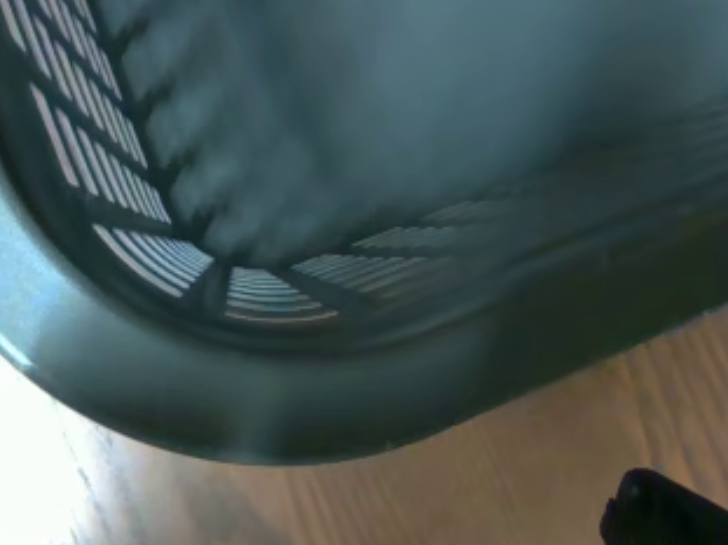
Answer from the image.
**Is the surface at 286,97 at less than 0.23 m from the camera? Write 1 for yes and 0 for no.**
0

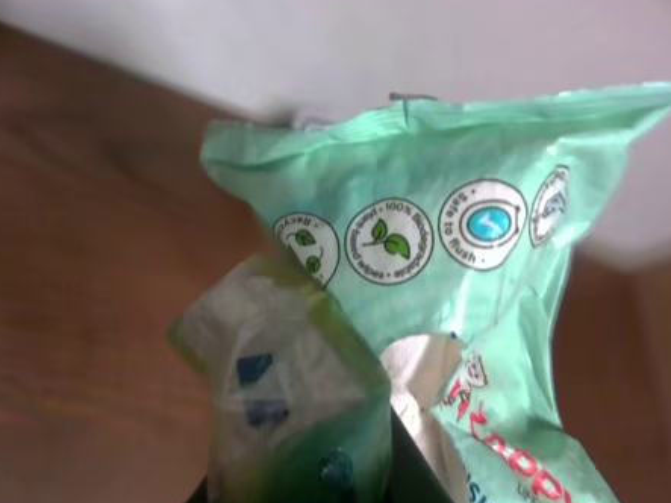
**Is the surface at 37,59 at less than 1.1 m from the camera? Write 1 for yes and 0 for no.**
1

